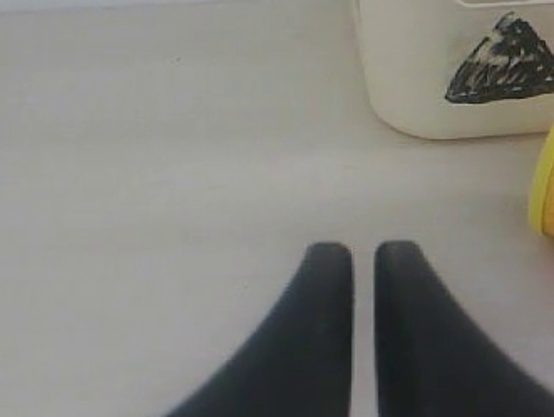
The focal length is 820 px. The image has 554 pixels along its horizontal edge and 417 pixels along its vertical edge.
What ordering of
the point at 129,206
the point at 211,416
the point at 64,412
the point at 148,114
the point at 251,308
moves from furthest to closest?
1. the point at 148,114
2. the point at 129,206
3. the point at 251,308
4. the point at 64,412
5. the point at 211,416

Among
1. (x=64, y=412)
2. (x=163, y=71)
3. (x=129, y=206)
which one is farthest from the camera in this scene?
(x=163, y=71)

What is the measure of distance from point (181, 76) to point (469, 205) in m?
0.240

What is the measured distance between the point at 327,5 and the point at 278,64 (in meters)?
0.106

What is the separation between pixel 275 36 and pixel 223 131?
0.447ft

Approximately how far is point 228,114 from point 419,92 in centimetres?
13.1

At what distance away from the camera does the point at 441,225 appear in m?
0.424

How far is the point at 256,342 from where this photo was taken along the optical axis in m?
0.090

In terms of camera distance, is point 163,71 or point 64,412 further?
point 163,71

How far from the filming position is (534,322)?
36.5 cm

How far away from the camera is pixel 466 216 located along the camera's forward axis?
1.401 ft

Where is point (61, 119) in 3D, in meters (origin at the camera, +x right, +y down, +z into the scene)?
(-0.137, -0.058, 0.543)

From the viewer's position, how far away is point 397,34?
442mm

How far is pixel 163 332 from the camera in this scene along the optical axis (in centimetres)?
38.4

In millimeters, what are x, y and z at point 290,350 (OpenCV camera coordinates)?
(1, 14, 87)

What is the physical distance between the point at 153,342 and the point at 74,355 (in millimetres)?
33

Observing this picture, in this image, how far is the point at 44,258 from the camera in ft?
1.424

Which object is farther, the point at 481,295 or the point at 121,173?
the point at 121,173

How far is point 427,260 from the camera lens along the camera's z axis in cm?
40.3

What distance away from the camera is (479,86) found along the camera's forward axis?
17.81 inches

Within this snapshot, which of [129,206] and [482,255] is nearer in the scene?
[482,255]

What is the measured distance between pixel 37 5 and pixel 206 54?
0.176 meters

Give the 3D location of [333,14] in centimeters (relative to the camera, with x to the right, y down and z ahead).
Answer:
(4.4, -15.4, 64.4)
